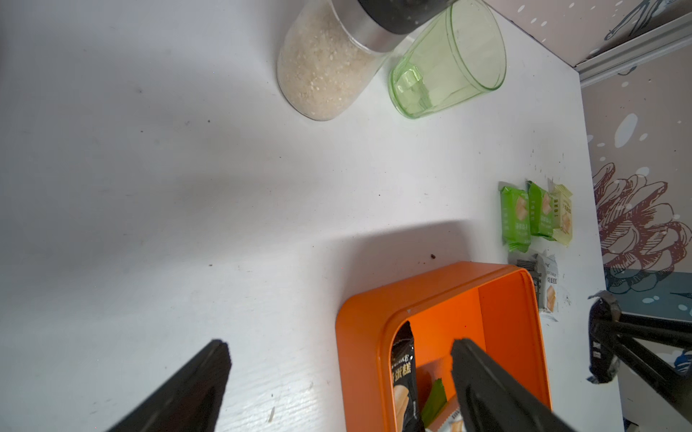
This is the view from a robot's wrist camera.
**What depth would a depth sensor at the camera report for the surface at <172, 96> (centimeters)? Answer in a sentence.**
The surface at <172, 96> sits about 15.0 cm away.

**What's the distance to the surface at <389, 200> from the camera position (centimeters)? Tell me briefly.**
22.9 cm or so.

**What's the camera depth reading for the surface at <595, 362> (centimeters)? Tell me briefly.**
Close to 21.9 cm.

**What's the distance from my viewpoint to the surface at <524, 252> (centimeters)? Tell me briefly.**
Estimated at 32.8 cm.

